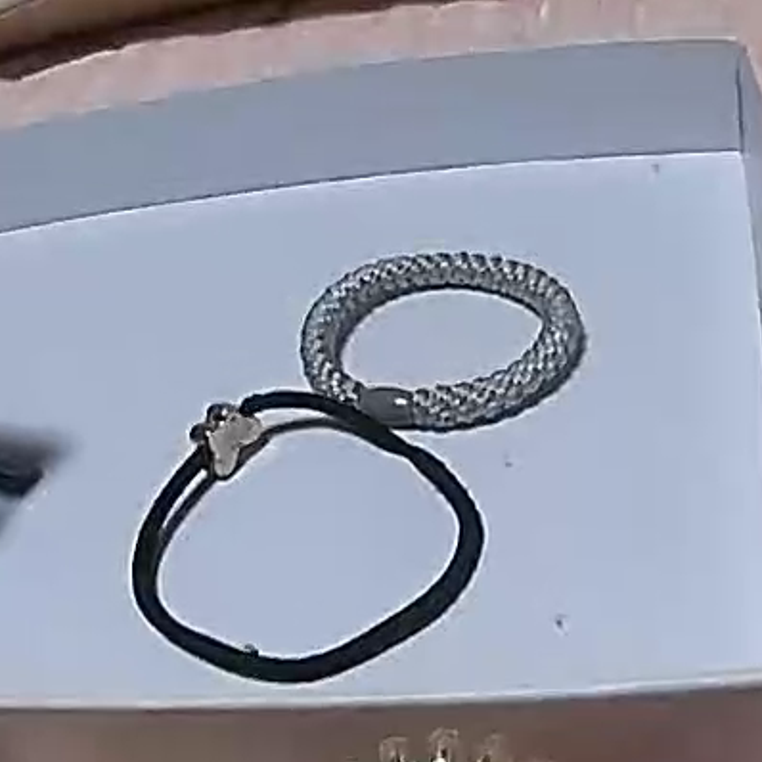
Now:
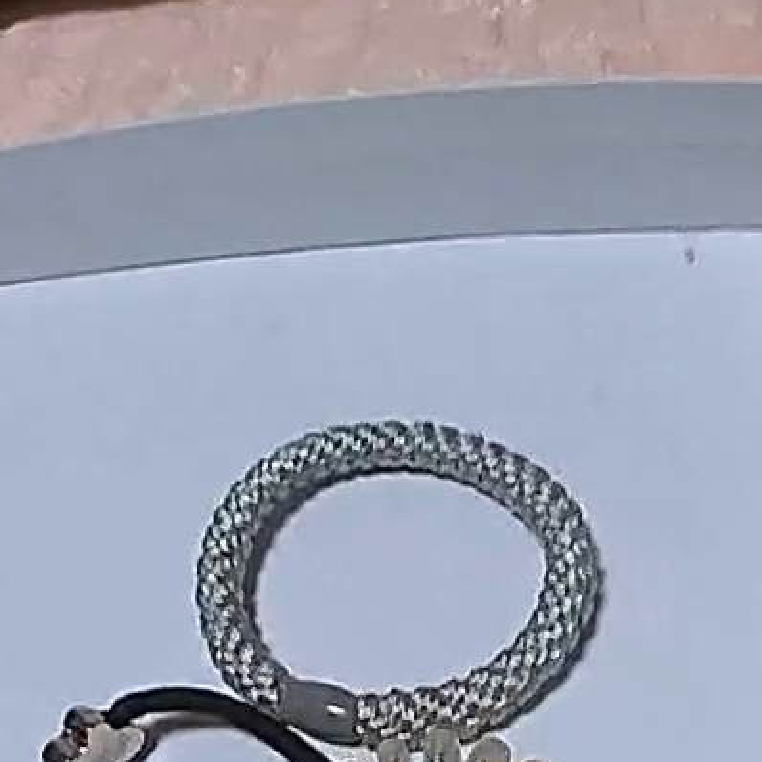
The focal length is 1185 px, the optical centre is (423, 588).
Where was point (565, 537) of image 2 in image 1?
[556, 307]
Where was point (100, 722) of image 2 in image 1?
[233, 412]
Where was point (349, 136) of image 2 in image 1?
[407, 85]
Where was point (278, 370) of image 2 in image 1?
[354, 239]
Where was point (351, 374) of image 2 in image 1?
[407, 239]
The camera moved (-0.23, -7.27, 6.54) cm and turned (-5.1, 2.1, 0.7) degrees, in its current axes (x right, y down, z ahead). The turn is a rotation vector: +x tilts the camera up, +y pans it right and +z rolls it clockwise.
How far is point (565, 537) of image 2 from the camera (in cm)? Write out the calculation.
Match in image 1: (556, 307)
Lens distortion: small
Corrected for the turn = (556, 307) rotated by (5.1, -2.1, -0.7) degrees = (511, 193)
Shift in y = 193 - 537 = -344 px
Pixels from centre = 193 - 588 = -395 px
Depth = (focal length * move down - pixels from centre * move ahead) / shift = (1185 * (-7.27) - (-395) * 6.54) / (-344) = (-8614.95 - (-2583.3)) / (-344) = -6031.65 / (-344) = 17.5 cm
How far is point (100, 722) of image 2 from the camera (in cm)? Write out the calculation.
Match in image 1: (233, 412)
Lens distortion: too large to triangulate
Estimated depth: about 15.7 cm
